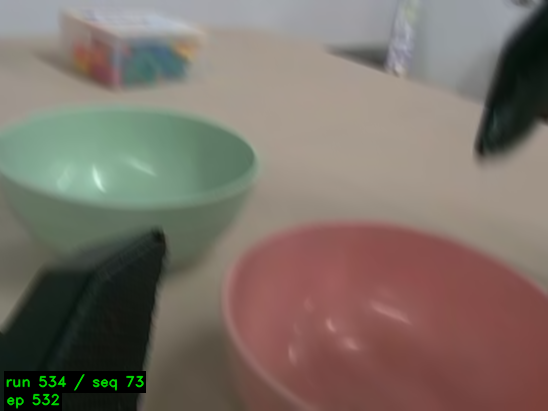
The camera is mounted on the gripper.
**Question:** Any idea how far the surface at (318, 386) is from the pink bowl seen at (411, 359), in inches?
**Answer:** About 1.8 in apart.

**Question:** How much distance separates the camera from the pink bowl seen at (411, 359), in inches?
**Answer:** About 10.4 in.

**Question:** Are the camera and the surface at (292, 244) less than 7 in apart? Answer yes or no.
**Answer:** No

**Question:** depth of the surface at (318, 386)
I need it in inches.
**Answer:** Its depth is about 9.8 in.

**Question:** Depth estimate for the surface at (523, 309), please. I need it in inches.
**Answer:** Estimated at 9.7 in.

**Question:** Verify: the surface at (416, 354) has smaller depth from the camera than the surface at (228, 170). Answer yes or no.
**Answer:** Yes

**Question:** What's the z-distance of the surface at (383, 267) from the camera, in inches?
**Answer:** 11.0 in or so.

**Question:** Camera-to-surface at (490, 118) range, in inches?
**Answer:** Roughly 6.3 in.

